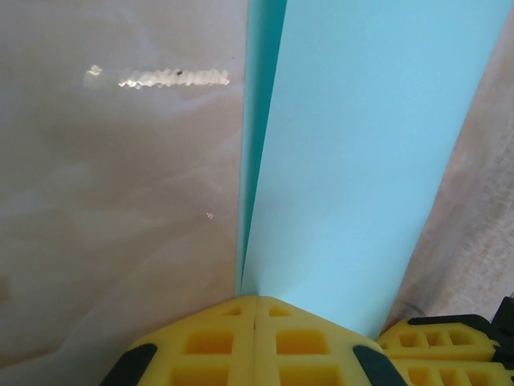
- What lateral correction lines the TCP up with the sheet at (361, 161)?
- right: 3.1 centimeters
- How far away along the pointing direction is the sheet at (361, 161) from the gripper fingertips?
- 1.9 centimeters
